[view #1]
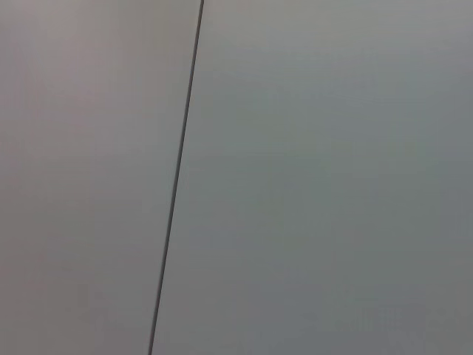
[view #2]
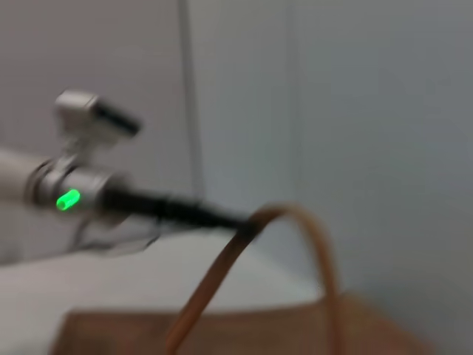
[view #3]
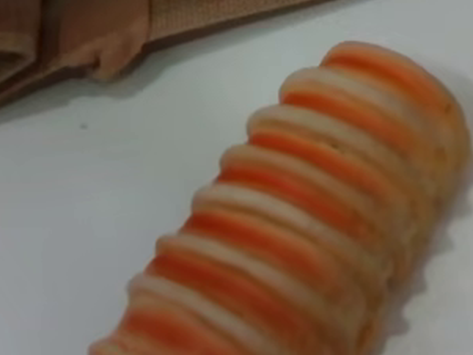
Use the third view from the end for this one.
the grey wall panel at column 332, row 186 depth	16.8 in
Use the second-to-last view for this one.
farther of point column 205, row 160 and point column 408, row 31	point column 205, row 160
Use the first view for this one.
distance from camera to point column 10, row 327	18.4 in
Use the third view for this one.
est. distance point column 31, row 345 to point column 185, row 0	5.4 in
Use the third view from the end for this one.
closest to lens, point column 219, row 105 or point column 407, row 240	point column 407, row 240
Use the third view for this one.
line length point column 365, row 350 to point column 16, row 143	6.2 in
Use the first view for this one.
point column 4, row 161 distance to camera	21.2 in
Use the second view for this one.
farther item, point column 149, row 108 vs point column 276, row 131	point column 149, row 108
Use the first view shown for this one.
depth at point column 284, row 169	17.6 in
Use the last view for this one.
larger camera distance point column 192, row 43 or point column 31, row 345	point column 192, row 43
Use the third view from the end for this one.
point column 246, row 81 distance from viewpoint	19.4 in
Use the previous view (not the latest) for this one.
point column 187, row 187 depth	38.4 in
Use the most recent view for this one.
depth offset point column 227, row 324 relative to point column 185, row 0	-4.7 in
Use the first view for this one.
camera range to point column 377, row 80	17.6 in
